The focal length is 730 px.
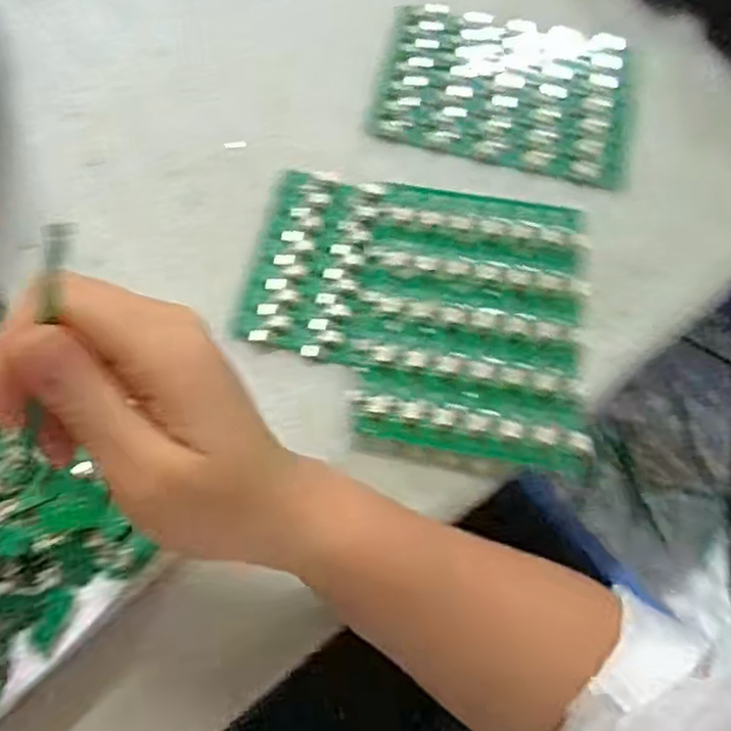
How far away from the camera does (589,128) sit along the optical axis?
1.598 ft

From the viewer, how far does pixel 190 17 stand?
1.651 ft

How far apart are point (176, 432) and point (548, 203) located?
0.314 meters

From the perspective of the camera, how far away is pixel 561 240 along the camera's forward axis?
439 millimetres

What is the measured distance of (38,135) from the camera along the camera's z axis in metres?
0.439

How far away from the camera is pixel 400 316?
411 mm

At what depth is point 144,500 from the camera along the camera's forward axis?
216mm

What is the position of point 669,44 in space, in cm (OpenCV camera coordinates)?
(19.5, -21.2, 51.1)

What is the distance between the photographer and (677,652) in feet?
1.140

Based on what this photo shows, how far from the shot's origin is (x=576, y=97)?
1.641 ft

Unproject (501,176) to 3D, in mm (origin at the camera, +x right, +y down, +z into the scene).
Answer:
(81, -118, 466)

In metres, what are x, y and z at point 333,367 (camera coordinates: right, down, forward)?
(-0.019, 0.001, 0.405)

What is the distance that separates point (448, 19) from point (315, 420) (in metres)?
0.306

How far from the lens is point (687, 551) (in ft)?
2.562

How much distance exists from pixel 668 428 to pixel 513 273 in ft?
1.623

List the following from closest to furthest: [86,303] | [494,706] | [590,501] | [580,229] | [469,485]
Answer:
[86,303] < [494,706] < [469,485] < [580,229] < [590,501]

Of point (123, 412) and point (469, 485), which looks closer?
point (123, 412)

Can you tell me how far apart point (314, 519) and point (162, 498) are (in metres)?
0.063

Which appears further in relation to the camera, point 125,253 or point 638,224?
point 638,224

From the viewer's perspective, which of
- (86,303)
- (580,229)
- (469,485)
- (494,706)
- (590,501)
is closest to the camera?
(86,303)

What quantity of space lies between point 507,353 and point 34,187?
298 millimetres

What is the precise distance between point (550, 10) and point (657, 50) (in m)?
0.076

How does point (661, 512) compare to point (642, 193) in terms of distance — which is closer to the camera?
point (642, 193)
